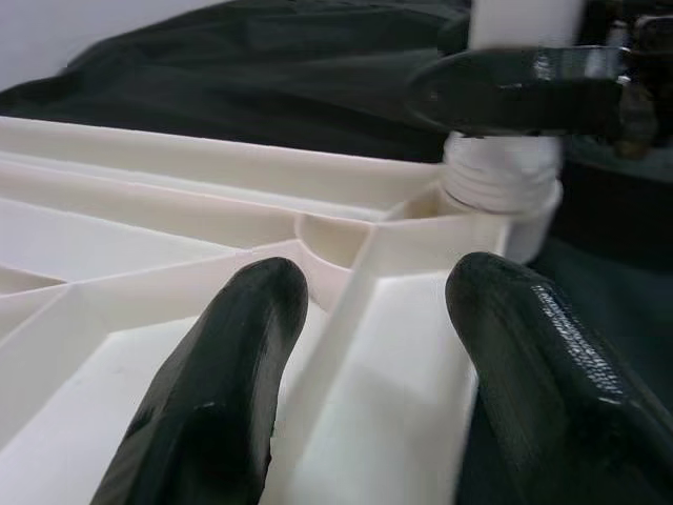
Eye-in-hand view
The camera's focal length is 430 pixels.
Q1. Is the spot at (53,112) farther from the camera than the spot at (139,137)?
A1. yes

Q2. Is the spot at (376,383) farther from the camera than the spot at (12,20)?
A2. no

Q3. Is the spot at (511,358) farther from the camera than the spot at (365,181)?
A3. no

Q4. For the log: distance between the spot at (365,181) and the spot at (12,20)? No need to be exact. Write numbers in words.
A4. four hundred nine millimetres

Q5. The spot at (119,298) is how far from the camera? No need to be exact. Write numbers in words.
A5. one hundred eighty millimetres

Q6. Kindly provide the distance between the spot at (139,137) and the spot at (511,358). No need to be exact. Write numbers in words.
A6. two hundred fifty-three millimetres

